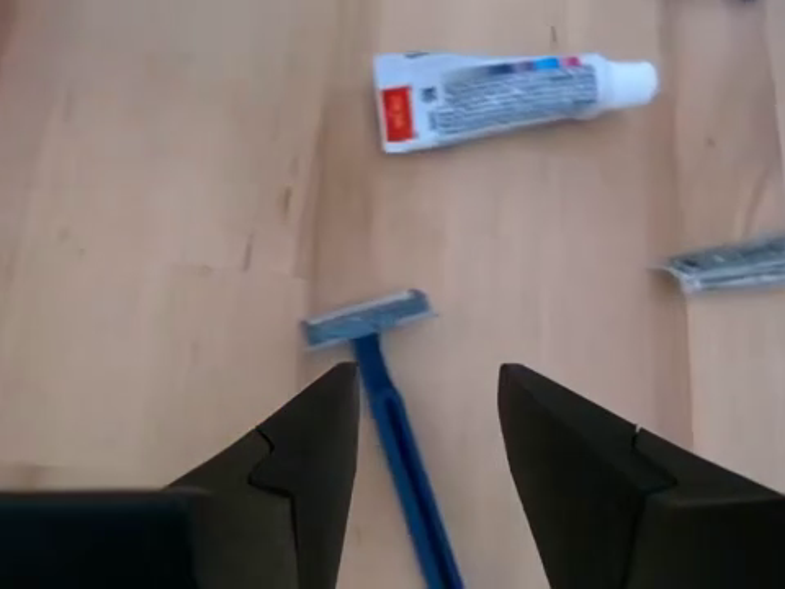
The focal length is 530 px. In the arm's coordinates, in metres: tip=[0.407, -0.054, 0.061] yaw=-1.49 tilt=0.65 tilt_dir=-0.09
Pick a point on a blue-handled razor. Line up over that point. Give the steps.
Blue-handled razor: at (378, 370)
Going straight down, the gripper lands at: (392, 415)
Offset right in the image ~ -0.005 m
Offset up in the image ~ 0.014 m
Image right, in the arm's axes = (cos(yaw), sin(yaw)) = (cos(-1.49), sin(-1.49)) = (0.081, -0.997)
Image up, in the arm's axes = (-sin(yaw), cos(yaw)) = (0.997, 0.081)
Move = offset right * image right + offset up * image up = -0.005 * (0.081, -0.997) + 0.014 * (0.997, 0.081) = (0.014, 0.006) m
Goal = tip + move = (0.407, -0.054) + (0.014, 0.006) = (0.421, -0.048) m
Length of the move = sqrt(0.014**2 + 0.006**2) = 0.015 m
Lined up before moving (within 0.02 m)? 0.015 < 0.02, so yes
